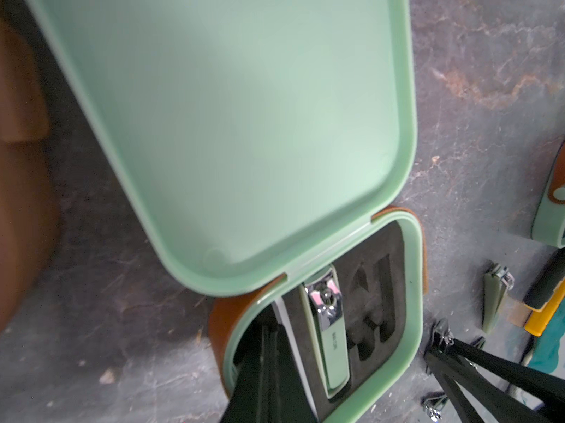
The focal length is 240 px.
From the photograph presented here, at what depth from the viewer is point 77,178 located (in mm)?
61

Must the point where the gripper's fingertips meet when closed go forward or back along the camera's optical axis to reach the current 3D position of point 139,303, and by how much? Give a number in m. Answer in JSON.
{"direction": "back", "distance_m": 0.017}

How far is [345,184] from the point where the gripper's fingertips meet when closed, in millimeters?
66

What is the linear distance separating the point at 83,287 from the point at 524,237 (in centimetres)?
36.6

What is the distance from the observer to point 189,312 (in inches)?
3.53

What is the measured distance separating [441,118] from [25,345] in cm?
20.0

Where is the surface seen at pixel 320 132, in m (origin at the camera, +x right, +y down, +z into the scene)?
(0.013, -0.027, 0.085)

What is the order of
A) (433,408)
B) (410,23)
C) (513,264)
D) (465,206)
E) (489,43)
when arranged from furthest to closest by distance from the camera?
(513,264) → (433,408) → (465,206) → (489,43) → (410,23)

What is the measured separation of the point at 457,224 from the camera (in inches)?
7.14

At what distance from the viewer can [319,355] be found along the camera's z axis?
116mm

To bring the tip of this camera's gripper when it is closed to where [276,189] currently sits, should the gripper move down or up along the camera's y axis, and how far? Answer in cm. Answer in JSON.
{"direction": "up", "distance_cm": 5.5}

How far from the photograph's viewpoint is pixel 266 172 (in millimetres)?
79

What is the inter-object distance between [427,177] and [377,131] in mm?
63

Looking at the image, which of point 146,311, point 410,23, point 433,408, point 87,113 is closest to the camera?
point 87,113

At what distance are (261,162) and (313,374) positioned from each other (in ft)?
0.331

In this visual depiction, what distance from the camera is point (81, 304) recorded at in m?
0.070

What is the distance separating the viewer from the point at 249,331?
0.088 metres

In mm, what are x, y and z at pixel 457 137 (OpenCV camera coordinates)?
(106, -43, 152)

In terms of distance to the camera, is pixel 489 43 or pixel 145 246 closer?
pixel 145 246

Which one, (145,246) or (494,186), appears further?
(494,186)

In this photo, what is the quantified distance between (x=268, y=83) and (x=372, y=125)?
0.051 meters

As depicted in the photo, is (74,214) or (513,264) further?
(513,264)

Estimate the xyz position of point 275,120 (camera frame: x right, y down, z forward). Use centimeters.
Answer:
(-0.3, -2.8, 7.6)

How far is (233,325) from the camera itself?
0.083m

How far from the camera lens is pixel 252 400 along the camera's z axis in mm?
61

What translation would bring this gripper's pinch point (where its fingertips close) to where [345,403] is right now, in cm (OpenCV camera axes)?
(4.2, 5.5, 4.5)

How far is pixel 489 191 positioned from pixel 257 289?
8.05 inches
